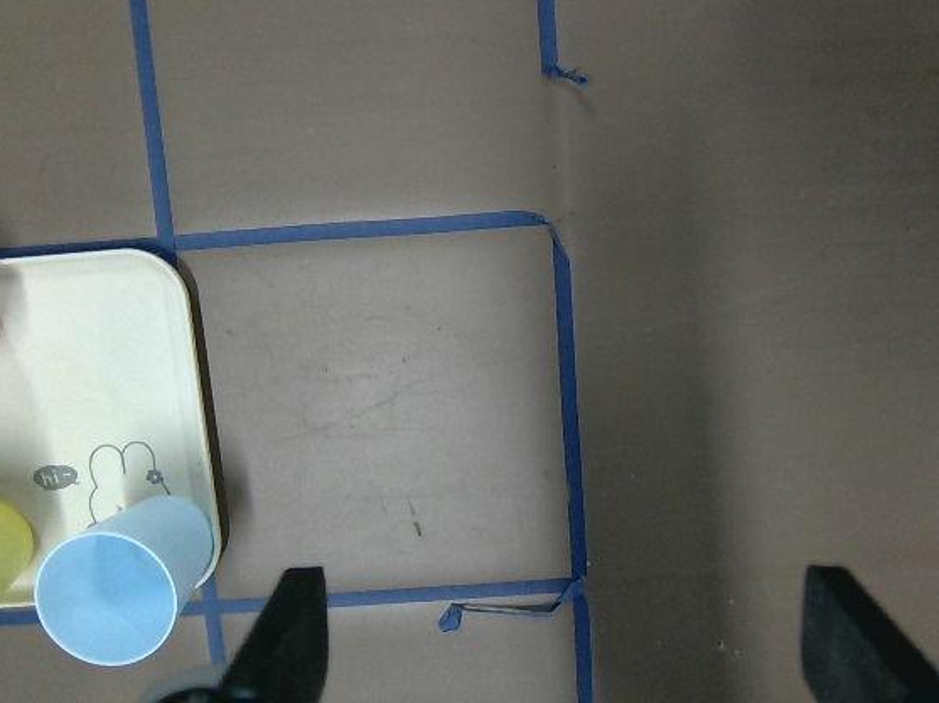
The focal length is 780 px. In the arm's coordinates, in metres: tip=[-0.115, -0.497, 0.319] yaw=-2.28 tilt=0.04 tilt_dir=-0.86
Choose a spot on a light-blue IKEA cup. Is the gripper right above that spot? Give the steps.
Light-blue IKEA cup: pixel (115, 585)
Going straight down, the gripper lands at: (533, 355)
Error right in the picture ≈ -0.252 m
Error up in the picture ≈ -0.130 m
Picture right, in the arm's axes = (cos(yaw), sin(yaw)) = (cos(-2.28), sin(-2.28)) = (-0.651, -0.759)
Picture up, in the arm's axes = (-sin(yaw), cos(yaw)) = (0.759, -0.651)
Move = error right × picture right + error up × picture up = -0.252 × (-0.651, -0.759) + (-0.130) × (0.759, -0.651) = (0.065, 0.276) m
Goal = tip + move = (-0.115, -0.497) + (0.065, 0.276) = (-0.050, -0.221) m
Distance to move = √(0.065² + 0.276²) = 0.284 m
Lined up (within 0.02 m)? 0.284 ≥ 0.02, so no
